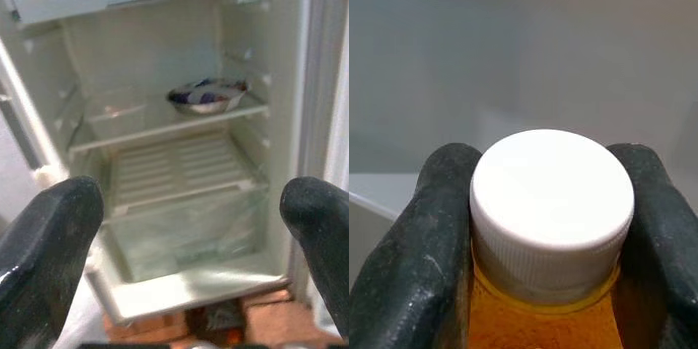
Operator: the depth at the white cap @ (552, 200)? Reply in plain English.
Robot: Its depth is about 7 centimetres.
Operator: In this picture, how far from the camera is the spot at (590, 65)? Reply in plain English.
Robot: 22 centimetres or so.
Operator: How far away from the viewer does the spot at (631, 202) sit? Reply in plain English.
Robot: Roughly 7 centimetres.
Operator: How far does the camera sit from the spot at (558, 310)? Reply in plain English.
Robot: Maybe 8 centimetres.
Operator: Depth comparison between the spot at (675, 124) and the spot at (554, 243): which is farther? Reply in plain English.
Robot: The spot at (675, 124) lies farther out.
